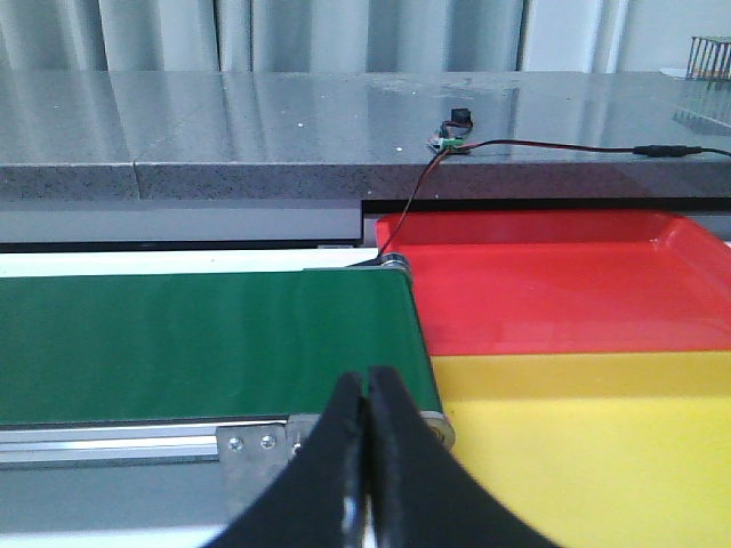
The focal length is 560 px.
> How much farther forward along the approach axis is the yellow tray near (594,444) than the fingertips?
1. 0.11 m 2. 0.07 m 3. 0.19 m 4. 0.04 m
3. 0.19 m
> Robot self-check: advance 0.5 m in gripper direction; still short of the red tray near (548,290)?
1. Yes 2. No
2. No
> The red tray near (548,290) right of the gripper?
1. Yes 2. No
1. Yes
> Give the straight-line distance between the green belt near (194,343) and the tool tip.
1. 0.12 m 2. 0.46 m 3. 0.23 m
3. 0.23 m
